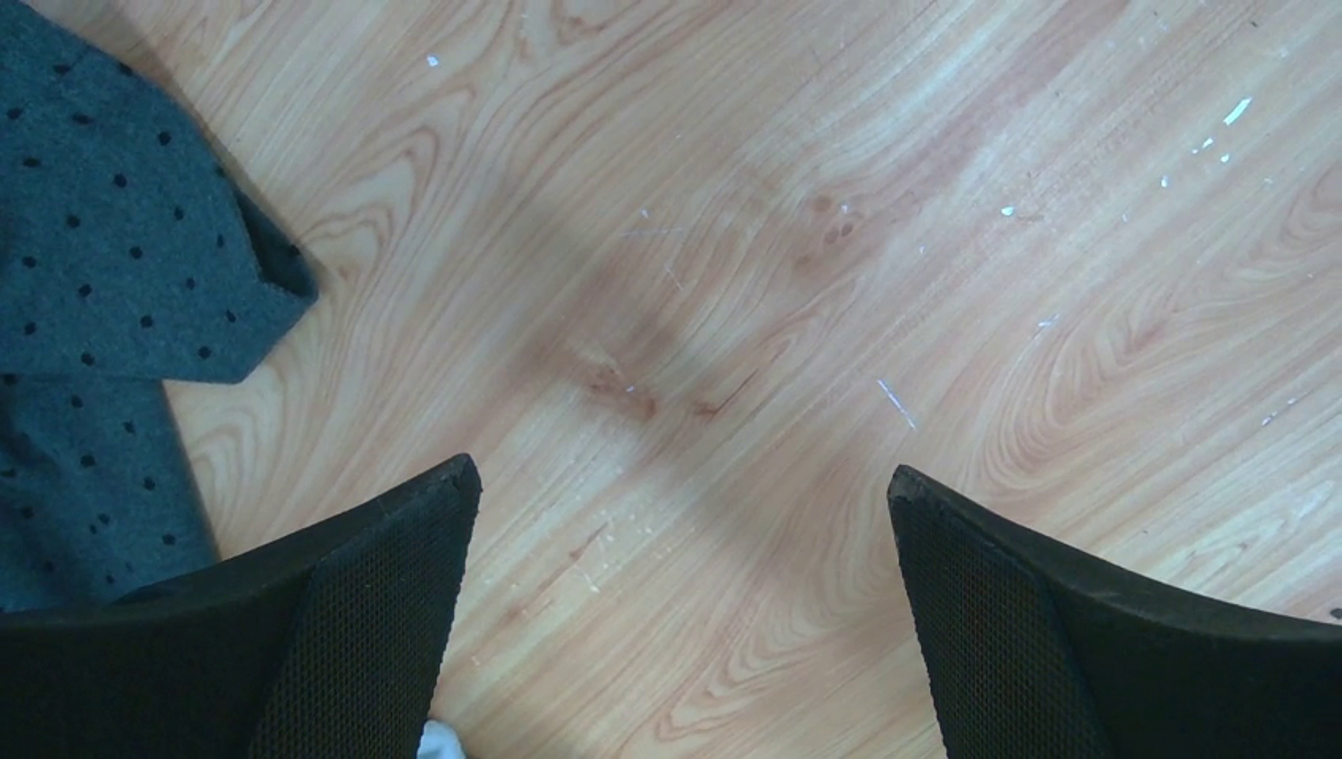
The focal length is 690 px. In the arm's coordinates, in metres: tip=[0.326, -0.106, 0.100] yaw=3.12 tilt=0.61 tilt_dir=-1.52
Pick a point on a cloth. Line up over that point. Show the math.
Cloth: at (155, 280)
Going straight down, the gripper lands at: (697, 372)
Offset right in the image ≈ -0.175 m
Offset up in the image ≈ 0.030 m
Image right, in the arm's axes = (cos(yaw), sin(yaw)) = (cos(3.12), sin(3.12)) = (-1.000, 0.022)
Image up, in the arm's axes = (-sin(yaw), cos(yaw)) = (-0.022, -1.000)
Move = offset right × image right + offset up × image up = -0.175 × (-1.000, 0.022) + 0.030 × (-0.022, -1.000) = (0.174, -0.034) m
Target = tip + move = (0.326, -0.106) + (0.174, -0.034) = (0.500, -0.140) m
Length of the move = √(0.174² + (-0.034)²) = 0.177 m
Lined up before moving (within 0.02 m)? 0.177 ≥ 0.02, so no
